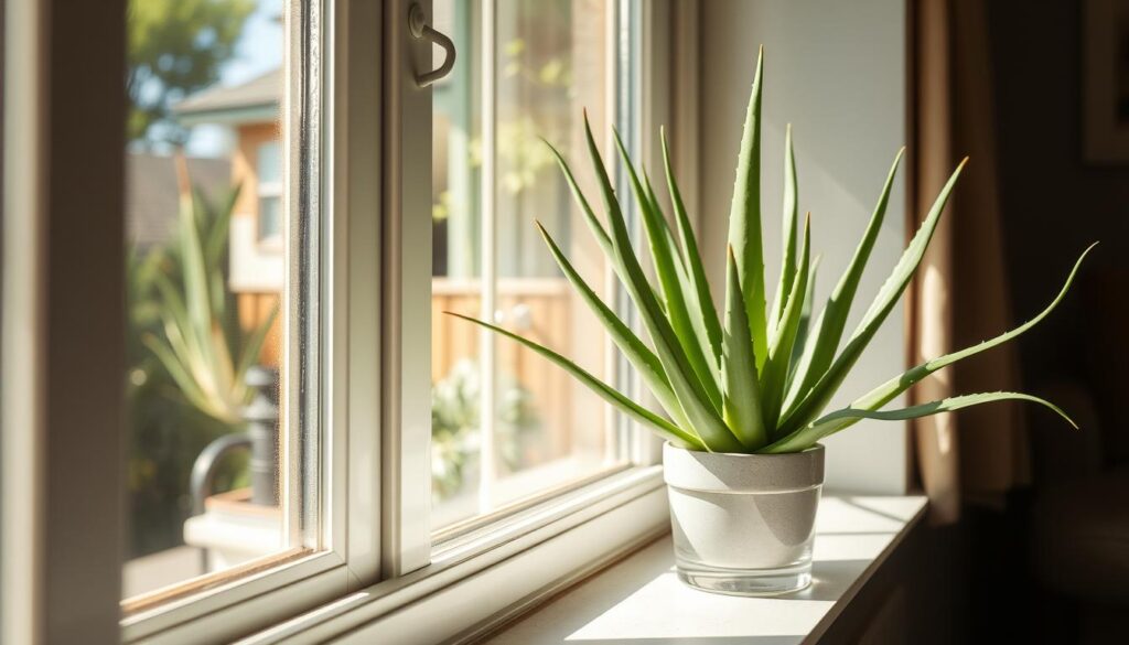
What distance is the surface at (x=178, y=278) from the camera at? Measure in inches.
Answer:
40.8in.
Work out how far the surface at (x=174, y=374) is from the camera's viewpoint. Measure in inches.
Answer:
40.6in from the camera.
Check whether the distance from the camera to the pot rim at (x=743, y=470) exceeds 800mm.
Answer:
yes
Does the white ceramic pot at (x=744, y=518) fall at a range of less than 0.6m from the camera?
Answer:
no
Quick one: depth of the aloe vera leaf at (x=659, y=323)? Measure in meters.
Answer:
It's roughly 1.207m from the lens.
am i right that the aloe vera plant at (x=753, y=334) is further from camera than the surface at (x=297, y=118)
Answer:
yes
